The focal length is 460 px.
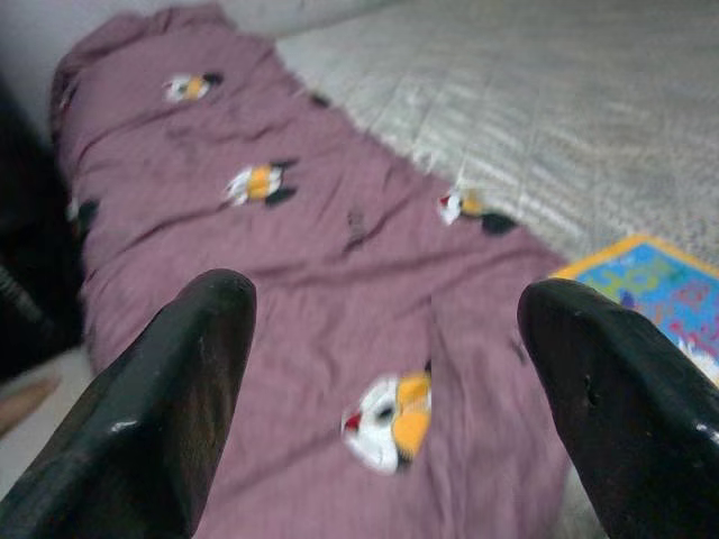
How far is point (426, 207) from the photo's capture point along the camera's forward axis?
0.612 metres

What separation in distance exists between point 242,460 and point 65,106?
1011mm

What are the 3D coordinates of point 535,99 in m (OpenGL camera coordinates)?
(0.320, 0.318, -0.833)

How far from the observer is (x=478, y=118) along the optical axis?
0.806 meters

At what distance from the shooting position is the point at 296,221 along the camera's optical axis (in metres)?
0.632

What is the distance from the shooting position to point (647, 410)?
0.199 ft

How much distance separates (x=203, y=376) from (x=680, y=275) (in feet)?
1.802

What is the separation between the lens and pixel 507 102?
0.837 metres

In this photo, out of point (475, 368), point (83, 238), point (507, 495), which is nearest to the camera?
point (507, 495)

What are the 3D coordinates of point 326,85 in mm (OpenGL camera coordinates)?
(-80, 417, -1018)

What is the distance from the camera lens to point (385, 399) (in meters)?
0.403

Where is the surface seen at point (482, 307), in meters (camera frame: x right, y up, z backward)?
(0.114, -0.034, -0.432)

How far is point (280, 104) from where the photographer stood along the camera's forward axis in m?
0.876

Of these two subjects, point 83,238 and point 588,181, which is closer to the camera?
point 588,181

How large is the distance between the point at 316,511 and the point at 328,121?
65.8cm

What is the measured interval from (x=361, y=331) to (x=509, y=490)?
21.6 cm

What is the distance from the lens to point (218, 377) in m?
0.080

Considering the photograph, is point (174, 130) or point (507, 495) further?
point (174, 130)

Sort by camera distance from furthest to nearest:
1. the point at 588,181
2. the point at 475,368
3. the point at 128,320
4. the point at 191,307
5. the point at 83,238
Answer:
1. the point at 83,238
2. the point at 588,181
3. the point at 128,320
4. the point at 475,368
5. the point at 191,307

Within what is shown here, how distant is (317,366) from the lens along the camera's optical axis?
44.3 centimetres

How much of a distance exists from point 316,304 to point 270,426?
15.0cm

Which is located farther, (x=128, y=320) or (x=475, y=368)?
(x=128, y=320)

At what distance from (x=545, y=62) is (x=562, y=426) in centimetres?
104.2
